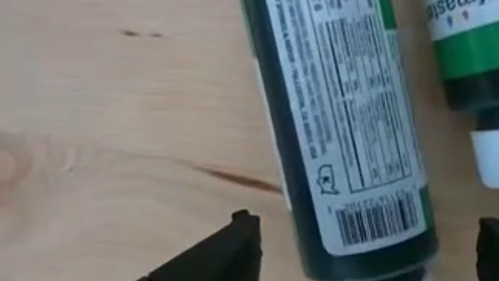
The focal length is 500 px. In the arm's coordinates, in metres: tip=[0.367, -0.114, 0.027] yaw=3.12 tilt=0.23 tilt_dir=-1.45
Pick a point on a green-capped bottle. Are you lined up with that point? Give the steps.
Green-capped bottle: pixel (339, 132)
Spot straight below the gripper: (365, 234)
Gap right in the picture ≈ -0.005 m
Gap up in the picture ≈ 0.023 m
Picture right, in the arm's axes = (cos(yaw), sin(yaw)) = (cos(3.12), sin(3.12)) = (-1.000, 0.022)
Picture up, in the arm's axes = (-sin(yaw), cos(yaw)) = (-0.022, -1.000)
Move = gap right · picture right + gap up · picture up = -0.005 · (-1.000, 0.022) + 0.023 · (-0.022, -1.000) = (0.004, -0.023) m
Target = tip + move = (0.367, -0.114) + (0.004, -0.023) = (0.371, -0.137) m
Length of the move = √(0.004² + (-0.023)²) = 0.023 m
Lined up (within 0.02 m)? 0.023 ≥ 0.02, so no
